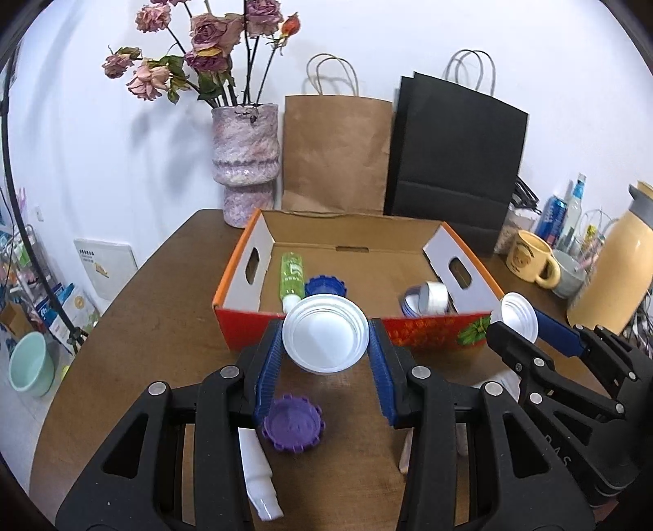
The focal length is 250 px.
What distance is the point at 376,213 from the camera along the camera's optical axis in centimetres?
47.7

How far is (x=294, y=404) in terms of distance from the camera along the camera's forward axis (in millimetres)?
190

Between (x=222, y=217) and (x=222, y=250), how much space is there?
0.453 ft

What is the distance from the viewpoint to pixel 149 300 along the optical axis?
0.292 metres

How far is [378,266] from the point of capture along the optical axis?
404mm

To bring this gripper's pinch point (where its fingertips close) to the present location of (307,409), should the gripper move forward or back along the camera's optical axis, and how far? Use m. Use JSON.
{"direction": "forward", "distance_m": 0.056}

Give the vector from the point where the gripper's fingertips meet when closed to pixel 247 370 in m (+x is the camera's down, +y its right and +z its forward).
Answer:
(0.004, -0.027, -0.052)

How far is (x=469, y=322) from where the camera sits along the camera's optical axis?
0.772 ft

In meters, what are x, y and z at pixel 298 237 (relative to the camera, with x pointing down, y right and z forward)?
(-0.037, -0.044, 0.425)

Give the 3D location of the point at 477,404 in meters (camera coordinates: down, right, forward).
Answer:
(0.048, 0.050, 0.061)

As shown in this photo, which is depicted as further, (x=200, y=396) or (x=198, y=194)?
(x=198, y=194)

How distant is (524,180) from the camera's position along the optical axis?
1.551 feet

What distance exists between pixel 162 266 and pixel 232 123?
0.265 metres

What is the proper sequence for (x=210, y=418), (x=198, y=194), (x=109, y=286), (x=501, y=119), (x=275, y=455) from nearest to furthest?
(x=210, y=418), (x=275, y=455), (x=501, y=119), (x=198, y=194), (x=109, y=286)

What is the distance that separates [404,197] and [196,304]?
376mm

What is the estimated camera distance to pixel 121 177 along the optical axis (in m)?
0.521

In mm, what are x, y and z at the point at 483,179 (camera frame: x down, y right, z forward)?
(-147, 295, 386)

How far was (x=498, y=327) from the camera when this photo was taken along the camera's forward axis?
0.122 m

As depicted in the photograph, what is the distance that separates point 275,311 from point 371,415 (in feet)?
0.552

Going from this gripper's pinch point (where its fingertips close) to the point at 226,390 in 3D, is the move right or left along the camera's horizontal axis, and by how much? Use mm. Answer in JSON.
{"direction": "left", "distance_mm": 31}

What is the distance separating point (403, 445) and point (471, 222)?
41.5 centimetres

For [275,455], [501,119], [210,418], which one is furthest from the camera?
[501,119]

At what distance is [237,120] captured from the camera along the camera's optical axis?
348 mm

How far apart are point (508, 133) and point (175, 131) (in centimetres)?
71.2

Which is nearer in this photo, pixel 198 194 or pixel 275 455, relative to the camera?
pixel 275 455

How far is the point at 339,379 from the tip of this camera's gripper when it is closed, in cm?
13.8

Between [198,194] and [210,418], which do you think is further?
[198,194]
